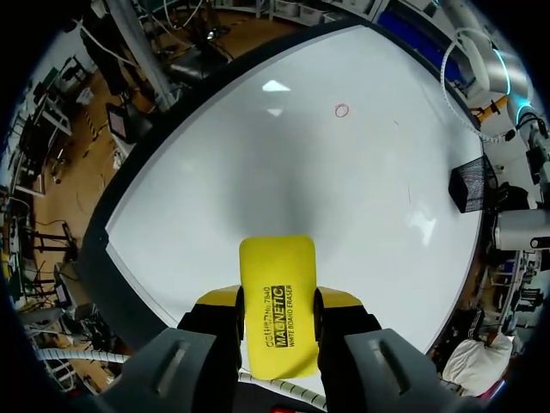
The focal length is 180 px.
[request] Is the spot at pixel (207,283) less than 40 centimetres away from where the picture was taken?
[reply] yes
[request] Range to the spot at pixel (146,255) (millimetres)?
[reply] Roughly 178 millimetres.
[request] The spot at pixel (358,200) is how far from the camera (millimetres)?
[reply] About 209 millimetres.
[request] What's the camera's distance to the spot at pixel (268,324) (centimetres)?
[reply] 9.0 centimetres or so.
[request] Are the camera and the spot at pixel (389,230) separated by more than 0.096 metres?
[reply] yes
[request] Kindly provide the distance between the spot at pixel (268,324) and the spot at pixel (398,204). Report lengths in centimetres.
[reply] Approximately 22.5 centimetres.
